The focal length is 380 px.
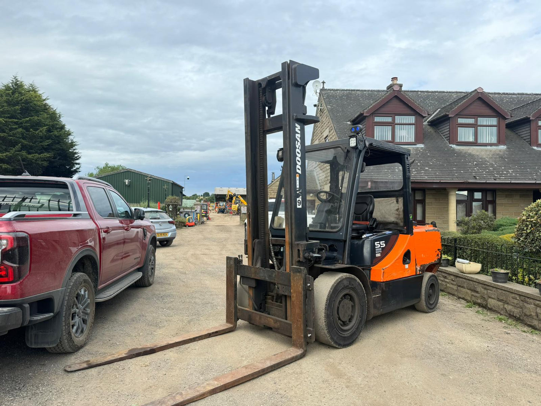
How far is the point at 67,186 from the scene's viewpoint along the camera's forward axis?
4949 millimetres

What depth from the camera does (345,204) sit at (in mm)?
4734

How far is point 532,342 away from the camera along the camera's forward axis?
195 inches

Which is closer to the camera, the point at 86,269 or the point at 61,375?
the point at 61,375

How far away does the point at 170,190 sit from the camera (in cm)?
3972

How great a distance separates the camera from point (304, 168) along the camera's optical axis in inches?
178

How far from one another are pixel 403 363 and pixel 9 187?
16.7 ft

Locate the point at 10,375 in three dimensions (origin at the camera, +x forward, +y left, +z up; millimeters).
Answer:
(3688, 2514, -1671)

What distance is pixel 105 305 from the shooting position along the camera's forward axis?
21.2 ft

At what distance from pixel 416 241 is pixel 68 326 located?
15.7 ft

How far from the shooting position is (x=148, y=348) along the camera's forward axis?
418 cm

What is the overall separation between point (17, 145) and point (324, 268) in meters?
31.1

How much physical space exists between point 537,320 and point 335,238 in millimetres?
3280

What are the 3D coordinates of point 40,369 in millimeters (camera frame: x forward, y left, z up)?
(3844, 2318, -1674)

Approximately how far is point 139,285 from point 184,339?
149 inches

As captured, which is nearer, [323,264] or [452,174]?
[323,264]

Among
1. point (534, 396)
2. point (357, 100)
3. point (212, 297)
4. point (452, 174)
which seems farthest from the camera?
point (357, 100)

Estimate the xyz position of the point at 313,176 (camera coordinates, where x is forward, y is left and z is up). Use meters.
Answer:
(5.27, -0.59, 0.36)

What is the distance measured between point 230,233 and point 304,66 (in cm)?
1972

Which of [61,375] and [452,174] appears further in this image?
[452,174]

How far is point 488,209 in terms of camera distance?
1620 cm

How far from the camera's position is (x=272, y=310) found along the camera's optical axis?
476cm

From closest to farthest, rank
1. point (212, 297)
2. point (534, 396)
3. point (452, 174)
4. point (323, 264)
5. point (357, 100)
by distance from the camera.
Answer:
1. point (534, 396)
2. point (323, 264)
3. point (212, 297)
4. point (452, 174)
5. point (357, 100)
